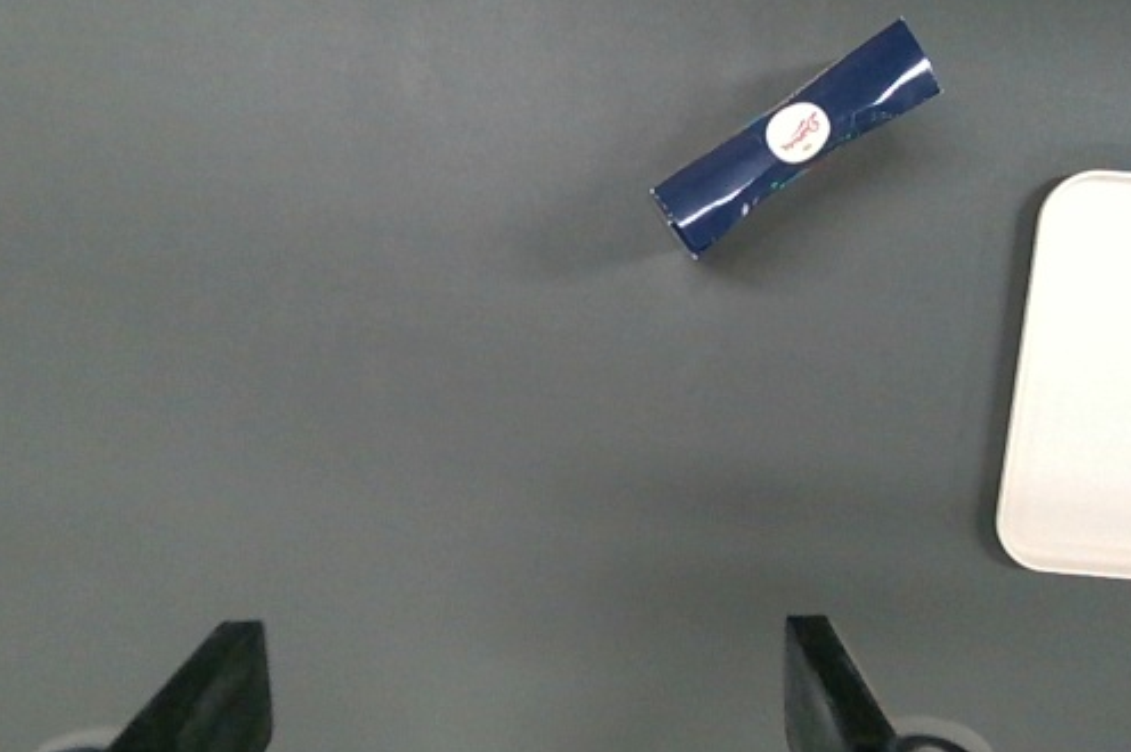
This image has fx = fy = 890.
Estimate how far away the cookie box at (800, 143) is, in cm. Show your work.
Physical span: about 3.7 cm
Edge pixels: (775, 108), (814, 164)
Span in the image = sqrt((814 - 775)^2 + (164 - 108)^2) = 68 px
Depth = focal length * physical span / span in the image = 890 * 3.7 / 68 = 48.4 cm
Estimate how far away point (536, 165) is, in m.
0.560
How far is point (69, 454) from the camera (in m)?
0.599
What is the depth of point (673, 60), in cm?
54.5
